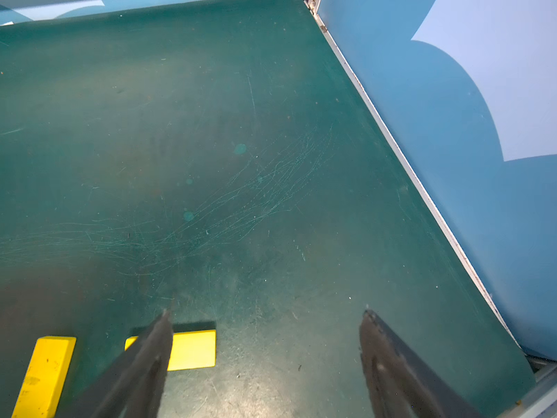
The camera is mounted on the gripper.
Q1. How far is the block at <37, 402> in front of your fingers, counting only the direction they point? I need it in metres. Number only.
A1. 0.055

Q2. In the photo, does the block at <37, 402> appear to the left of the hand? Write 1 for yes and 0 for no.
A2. 1

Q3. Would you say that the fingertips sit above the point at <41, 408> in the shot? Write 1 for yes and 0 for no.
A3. 1

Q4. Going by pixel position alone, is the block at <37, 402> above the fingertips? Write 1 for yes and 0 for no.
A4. 0

